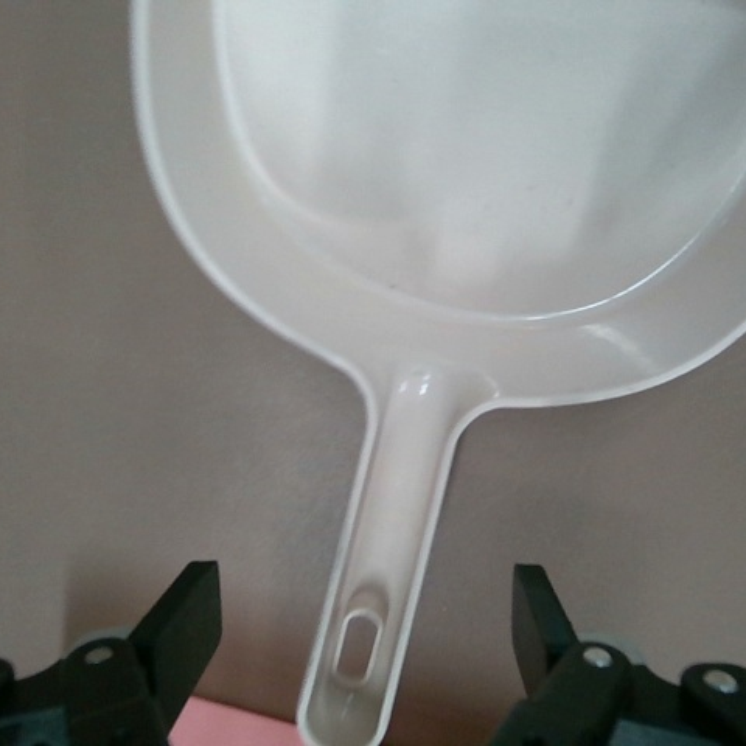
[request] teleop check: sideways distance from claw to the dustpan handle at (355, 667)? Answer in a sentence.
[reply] The left/right displacement of the dustpan handle relative to the tool tip is 0.9 cm to the left.
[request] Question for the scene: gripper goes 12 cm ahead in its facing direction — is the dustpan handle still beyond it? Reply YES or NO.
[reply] NO
